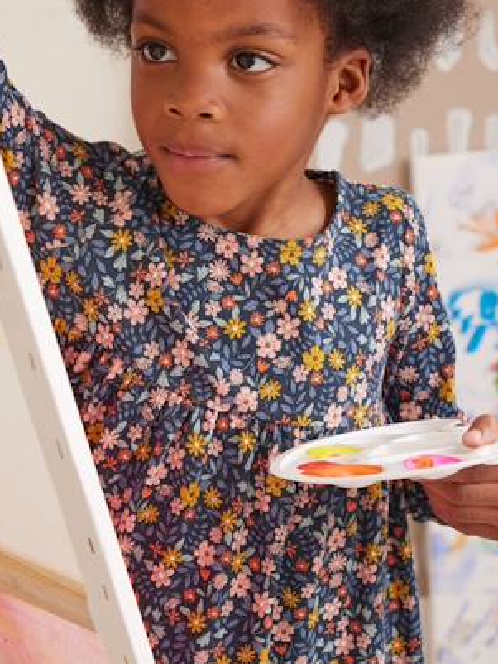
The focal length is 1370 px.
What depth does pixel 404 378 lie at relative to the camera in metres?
1.14

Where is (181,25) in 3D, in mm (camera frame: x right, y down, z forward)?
(-44, -199, 892)

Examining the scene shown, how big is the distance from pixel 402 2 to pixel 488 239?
1.01m

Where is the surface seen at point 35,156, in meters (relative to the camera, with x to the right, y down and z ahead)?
(-0.14, -0.12, 0.92)

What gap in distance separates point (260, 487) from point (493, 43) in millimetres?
1177

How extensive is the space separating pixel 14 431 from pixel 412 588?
497 mm

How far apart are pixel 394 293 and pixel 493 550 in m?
1.11

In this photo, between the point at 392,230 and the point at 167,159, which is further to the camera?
the point at 392,230

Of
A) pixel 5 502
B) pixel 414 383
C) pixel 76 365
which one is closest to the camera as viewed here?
pixel 5 502

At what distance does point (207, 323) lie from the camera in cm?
98

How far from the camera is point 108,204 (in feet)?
3.15

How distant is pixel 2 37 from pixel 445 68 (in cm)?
63

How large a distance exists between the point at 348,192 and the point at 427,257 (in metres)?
0.09

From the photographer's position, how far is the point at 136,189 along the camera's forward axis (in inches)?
38.4

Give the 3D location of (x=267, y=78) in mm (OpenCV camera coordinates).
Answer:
(12, -170, 918)

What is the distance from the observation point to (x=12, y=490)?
2.64 ft

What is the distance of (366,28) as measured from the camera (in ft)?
3.41

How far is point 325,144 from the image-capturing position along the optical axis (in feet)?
6.46

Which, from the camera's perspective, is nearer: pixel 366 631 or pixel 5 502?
pixel 5 502

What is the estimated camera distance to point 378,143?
199 centimetres

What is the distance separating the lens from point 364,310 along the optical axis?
3.47 feet

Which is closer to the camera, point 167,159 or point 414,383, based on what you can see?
point 167,159

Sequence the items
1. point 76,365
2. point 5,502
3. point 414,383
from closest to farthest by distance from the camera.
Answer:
point 5,502 → point 76,365 → point 414,383
